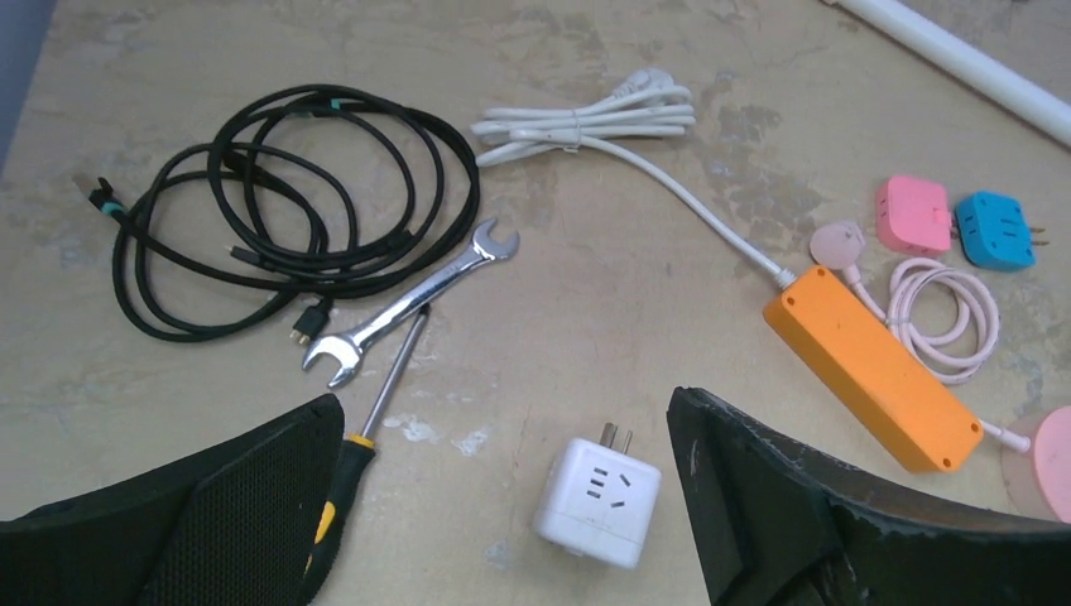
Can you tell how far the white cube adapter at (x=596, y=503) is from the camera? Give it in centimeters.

The camera is 29.4 centimeters from the white cube adapter at (x=596, y=503).

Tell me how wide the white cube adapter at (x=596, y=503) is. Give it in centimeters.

Somewhere near 5.9 centimeters.

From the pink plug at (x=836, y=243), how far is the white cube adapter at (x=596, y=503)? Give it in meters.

approx 0.293 meters

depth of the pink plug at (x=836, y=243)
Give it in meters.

About 0.431 meters from the camera.

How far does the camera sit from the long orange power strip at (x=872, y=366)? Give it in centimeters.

It's about 37.2 centimeters away.

